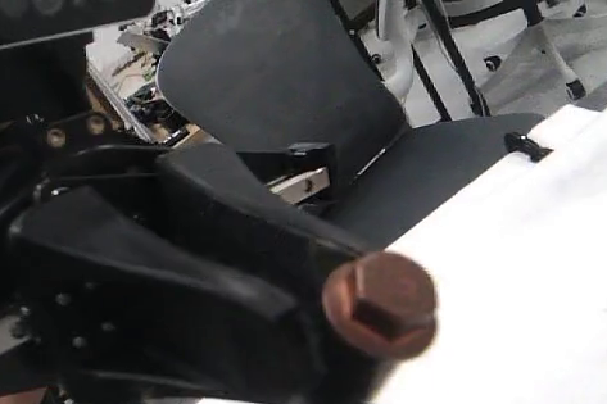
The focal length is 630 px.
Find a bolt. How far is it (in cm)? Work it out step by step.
Location: (379, 295)
Endpoints: (324, 305), (435, 305)
Apparent size = 435 − 324 = 111 px
Actual size ≈ 1.9 cm
Depth = focal length × actual size / apparent size = 630 × 1.9 / 111 = 10.8 cm
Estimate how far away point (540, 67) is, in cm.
244.3
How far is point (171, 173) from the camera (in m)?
0.164
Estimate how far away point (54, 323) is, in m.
0.155
